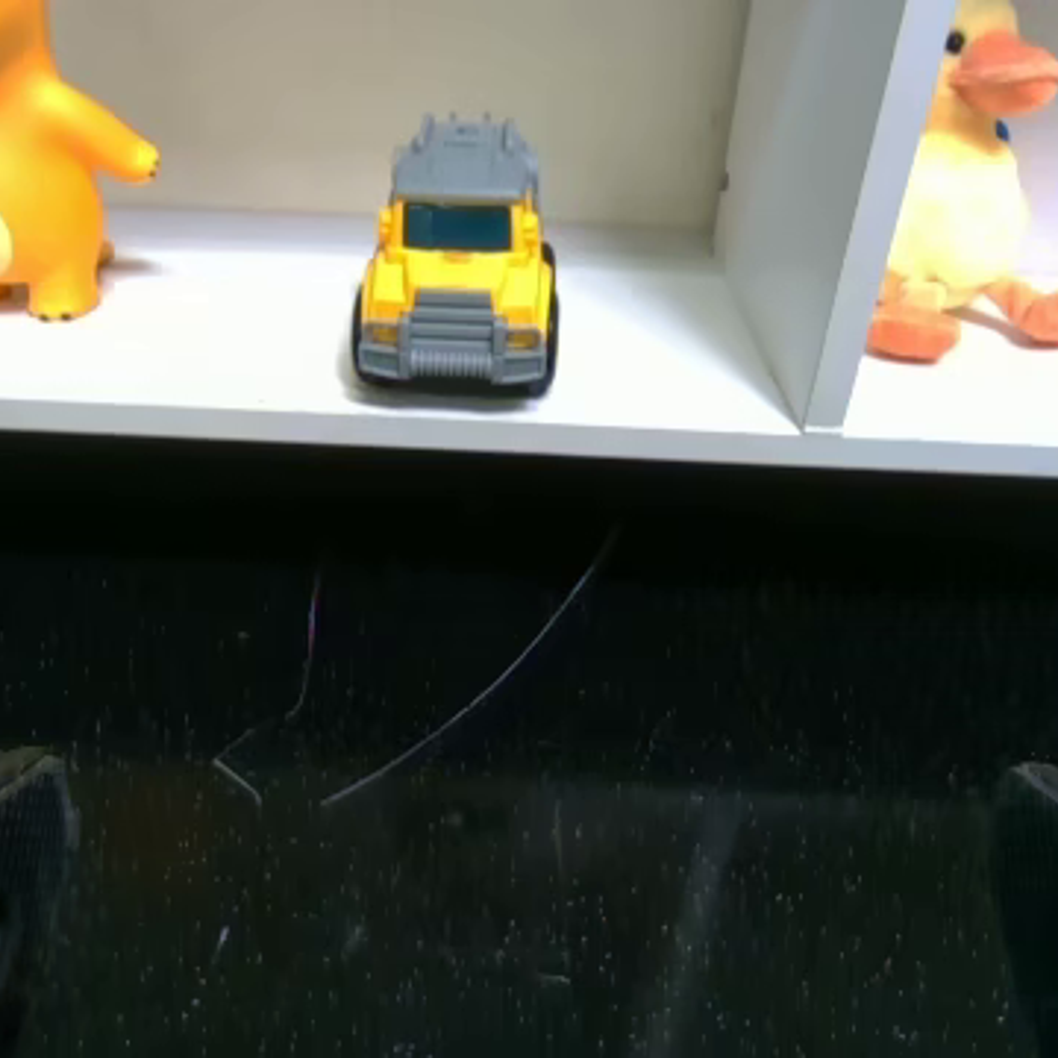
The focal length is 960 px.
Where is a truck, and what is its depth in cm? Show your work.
Pixel: (456, 260)
Edge pixels: (378, 246), (553, 261)
Size in pixels = sqrt((553 - 378)^2 + (261 - 246)^2) = 176 px
Actual size: about 5.3 cm
Distance from the camera = focal length * actual size / size in pixels = 960 * 5.3 / 176 = 28.9 cm
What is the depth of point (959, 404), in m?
0.31
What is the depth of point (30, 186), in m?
0.32
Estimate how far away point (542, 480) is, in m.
0.44
